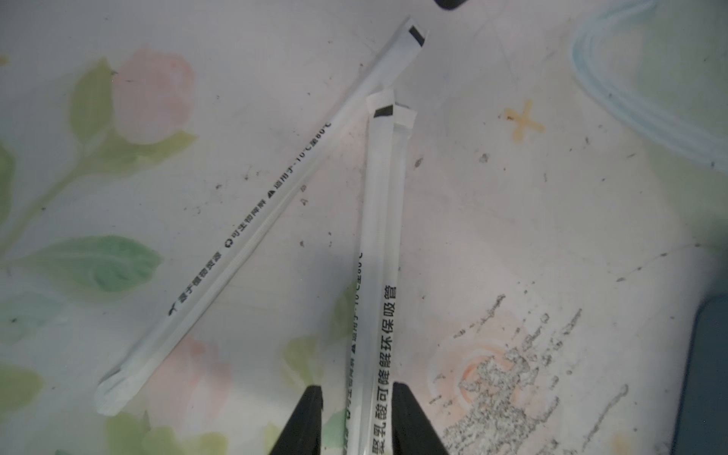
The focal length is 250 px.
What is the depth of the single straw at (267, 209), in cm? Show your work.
True size: about 23.5 cm
Edges: (97, 411), (420, 29)
Size in the image = sqrt((420 - 97)^2 + (411 - 29)^2) = 500 px
Depth = focal length * true size / size in the image = 250 * 23.5 / 500 = 11.8 cm
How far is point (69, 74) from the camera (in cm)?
12.0
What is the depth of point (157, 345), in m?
0.118
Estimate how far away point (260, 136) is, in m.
0.127
